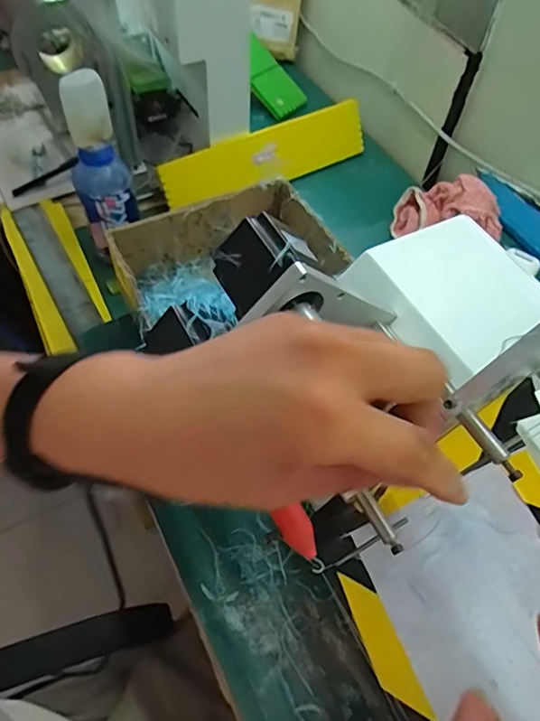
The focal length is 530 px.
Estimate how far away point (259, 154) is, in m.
0.79
